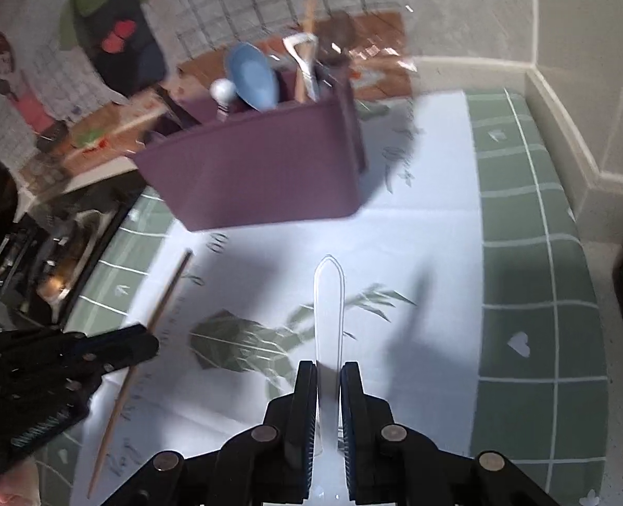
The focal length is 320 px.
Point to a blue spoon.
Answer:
(251, 76)

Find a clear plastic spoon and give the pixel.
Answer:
(328, 300)

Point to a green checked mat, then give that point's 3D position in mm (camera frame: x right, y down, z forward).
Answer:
(534, 269), at (142, 7, 170)

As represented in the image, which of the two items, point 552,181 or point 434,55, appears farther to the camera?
point 434,55

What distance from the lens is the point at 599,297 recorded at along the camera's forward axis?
0.15m

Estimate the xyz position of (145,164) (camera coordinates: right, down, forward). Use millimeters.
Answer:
(-139, -77, 238)

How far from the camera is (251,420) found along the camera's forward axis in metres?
0.18

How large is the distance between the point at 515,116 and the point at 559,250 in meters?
0.16

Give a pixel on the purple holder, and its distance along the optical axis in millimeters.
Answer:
(263, 180), 235 millimeters

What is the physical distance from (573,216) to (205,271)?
11.70 inches

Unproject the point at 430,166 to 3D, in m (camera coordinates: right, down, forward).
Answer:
(0.103, -0.078, 0.262)

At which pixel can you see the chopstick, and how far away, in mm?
[166,294], 267 mm

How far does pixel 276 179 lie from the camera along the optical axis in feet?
0.76

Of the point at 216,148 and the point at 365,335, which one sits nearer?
the point at 365,335

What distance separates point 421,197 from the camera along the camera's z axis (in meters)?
0.24

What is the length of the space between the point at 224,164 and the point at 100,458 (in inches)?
10.25

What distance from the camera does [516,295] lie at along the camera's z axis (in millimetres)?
170

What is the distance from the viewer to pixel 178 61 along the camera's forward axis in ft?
1.23

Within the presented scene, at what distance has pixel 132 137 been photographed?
0.50 m

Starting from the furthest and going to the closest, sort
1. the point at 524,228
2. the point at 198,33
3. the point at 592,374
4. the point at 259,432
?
the point at 198,33
the point at 524,228
the point at 592,374
the point at 259,432

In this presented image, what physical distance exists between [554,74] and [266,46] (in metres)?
0.32

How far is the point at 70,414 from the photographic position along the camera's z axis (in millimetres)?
104
